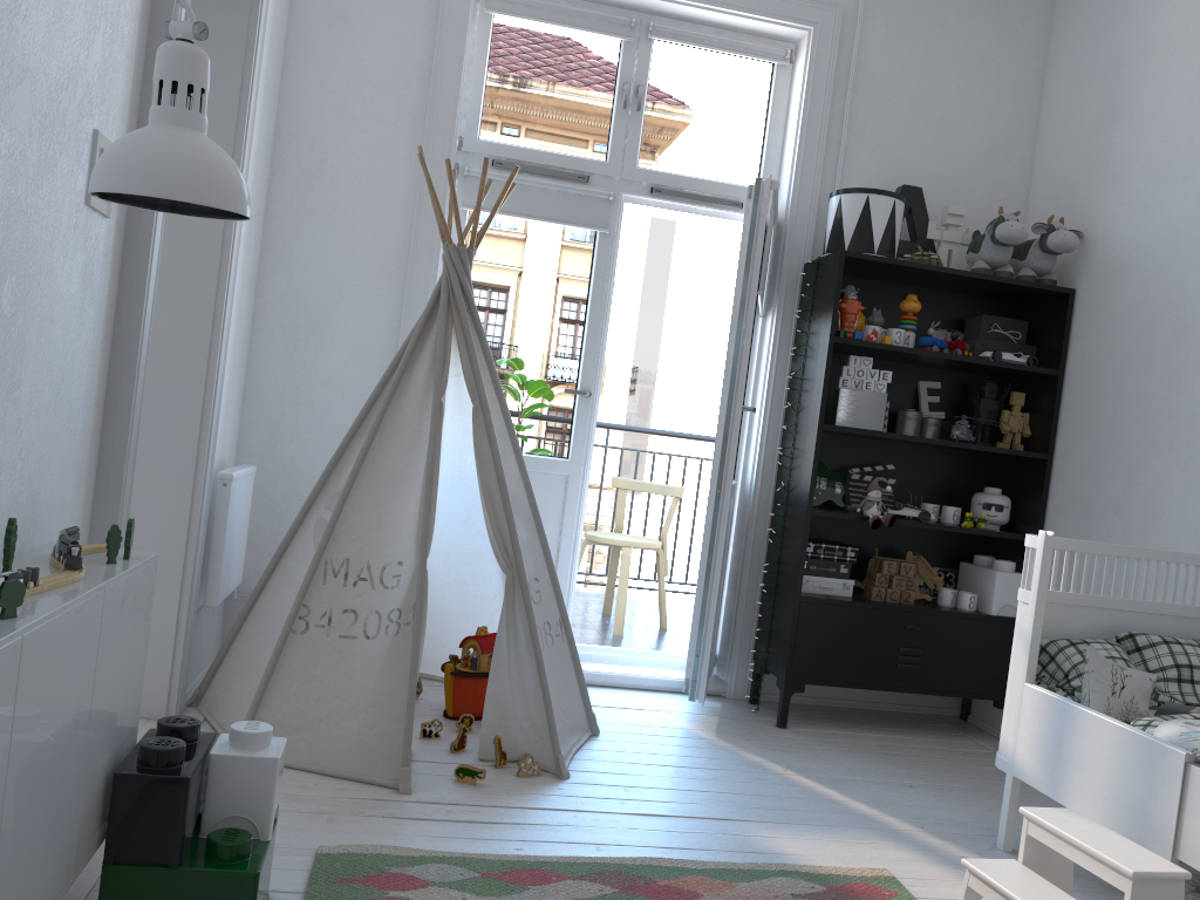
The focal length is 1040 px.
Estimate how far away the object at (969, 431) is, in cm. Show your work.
Edge pixels: (922, 429), (1024, 429)
Physical size ≈ 37.7 cm
Apparent size = 1024 - 922 = 102 px
Depth = focal length * physical size / apparent size = 1040 * 37.7 / 102 = 384.4 cm
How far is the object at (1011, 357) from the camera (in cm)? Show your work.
Edge pixels: (980, 353), (1037, 360)
Physical size ≈ 21.2 cm
Apparent size = sqrt((1037 - 980)^2 + (360 - 353)^2) = 57 px
Depth = focal length * physical size / apparent size = 1040 * 21.2 / 57 = 386.8 cm
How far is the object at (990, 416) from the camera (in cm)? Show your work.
Edge pixels: (995, 380), (982, 444)
Physical size ≈ 24.7 cm
Apparent size = sqrt((995 - 982)^2 + (444 - 380)^2) = 65 px
Depth = focal length * physical size / apparent size = 1040 * 24.7 / 65 = 395.2 cm
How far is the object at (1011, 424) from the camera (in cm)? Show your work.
Edge pixels: (1019, 391), (1013, 450)
Physical size ≈ 21.9 cm
Apparent size = sqrt((1019 - 1013)^2 + (450 - 391)^2) = 59 px
Depth = focal length * physical size / apparent size = 1040 * 21.9 / 59 = 386.0 cm
